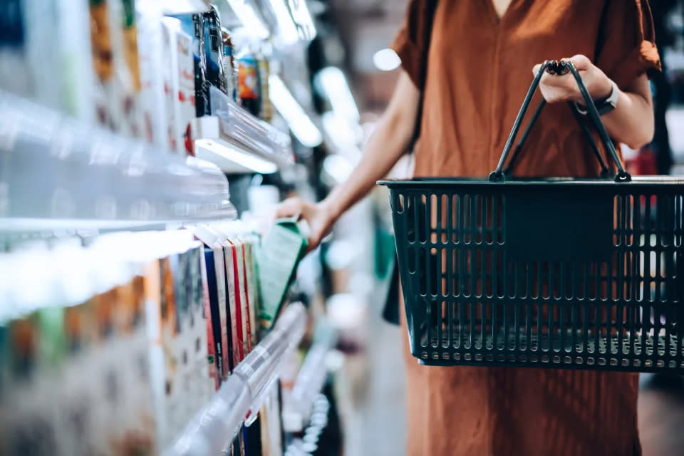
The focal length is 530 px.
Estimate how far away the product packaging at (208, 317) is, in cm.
95.7
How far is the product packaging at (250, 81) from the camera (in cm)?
155.5
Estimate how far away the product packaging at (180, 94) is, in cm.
93.8
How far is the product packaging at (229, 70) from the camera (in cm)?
123.5
